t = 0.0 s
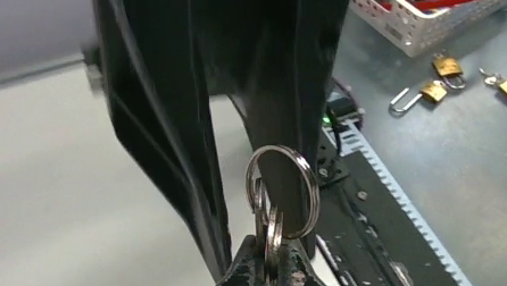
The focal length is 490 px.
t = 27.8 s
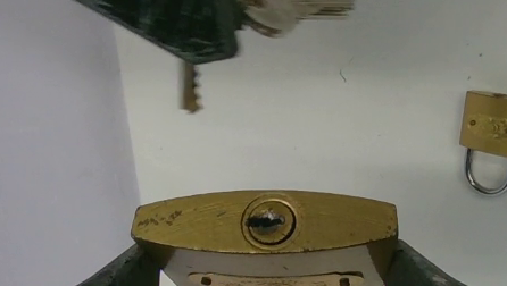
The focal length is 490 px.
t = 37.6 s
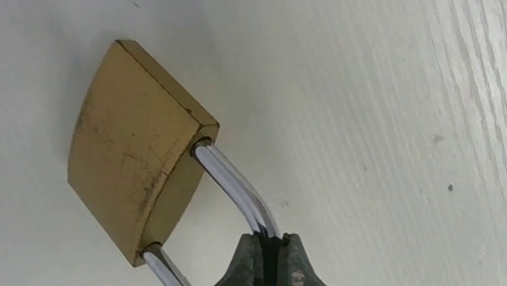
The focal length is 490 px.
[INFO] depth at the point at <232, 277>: 4.2 in
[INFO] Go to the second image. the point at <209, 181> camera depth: 21.1 in
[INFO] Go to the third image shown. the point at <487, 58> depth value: 6.7 in
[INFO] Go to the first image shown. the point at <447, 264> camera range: 20.9 in
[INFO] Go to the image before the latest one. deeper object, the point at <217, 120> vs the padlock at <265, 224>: the point at <217, 120>
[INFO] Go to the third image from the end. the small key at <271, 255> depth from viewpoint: 4.8 in
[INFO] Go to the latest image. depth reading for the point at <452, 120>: 7.0 in
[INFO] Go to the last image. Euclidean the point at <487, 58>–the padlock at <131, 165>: 5.0 in
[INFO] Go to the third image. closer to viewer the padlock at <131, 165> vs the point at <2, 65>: the padlock at <131, 165>
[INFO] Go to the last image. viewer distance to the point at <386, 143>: 7.3 in
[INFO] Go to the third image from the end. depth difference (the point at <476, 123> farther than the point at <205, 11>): 19.8 in
